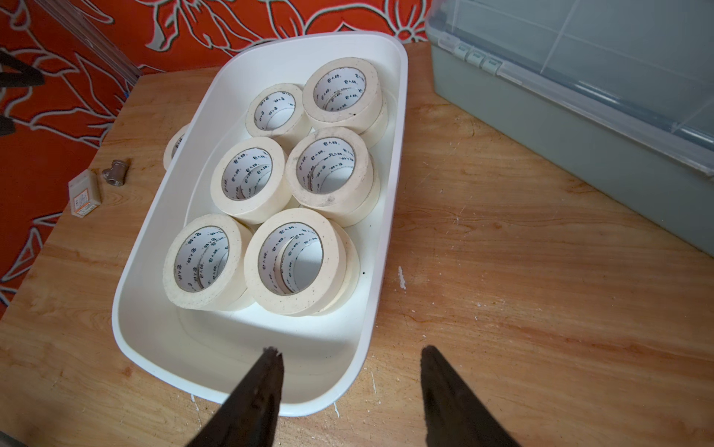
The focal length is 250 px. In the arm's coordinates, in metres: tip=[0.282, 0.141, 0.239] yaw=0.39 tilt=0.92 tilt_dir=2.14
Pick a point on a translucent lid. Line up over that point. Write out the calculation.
Translucent lid: pixel (630, 51)
Where the gripper would land: (395, 350)
Gap right in the image ≈ 0.209 m
Gap up in the image ≈ 0.202 m
Image right, in the arm's axes = (cos(yaw), sin(yaw)) = (cos(0.39), sin(0.39)) = (0.925, 0.380)
Image up, in the arm's axes = (-sin(yaw), cos(yaw)) = (-0.380, 0.925)
Move = gap right * image right + gap up * image up = 0.209 * (0.925, 0.380) + 0.202 * (-0.380, 0.925) = (0.117, 0.266) m
Goal = tip + move = (0.282, 0.141) + (0.117, 0.266) = (0.399, 0.407) m
Distance to move = sqrt(0.117^2 + 0.266^2) = 0.291 m
Lined up before the move (within 0.02 m)? 0.291 >= 0.02, so no
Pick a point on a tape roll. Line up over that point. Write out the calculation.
Tape roll: pixel (204, 275)
Where the gripper would land: (395, 350)
Gap right in the image ≈ -0.264 m
Gap up in the image ≈ 0.087 m
Image right, in the arm's axes = (cos(yaw), sin(yaw)) = (cos(0.39), sin(0.39)) = (0.925, 0.380)
Image up, in the arm's axes = (-sin(yaw), cos(yaw)) = (-0.380, 0.925)
Move = gap right * image right + gap up * image up = -0.264 * (0.925, 0.380) + 0.087 * (-0.380, 0.925) = (-0.277, -0.020) m
Goal = tip + move = (0.282, 0.141) + (-0.277, -0.020) = (0.005, 0.121) m
Distance to move = sqrt((-0.277)^2 + (-0.020)^2) = 0.278 m
Lined up before the move (within 0.02 m)? 0.278 >= 0.02, so no
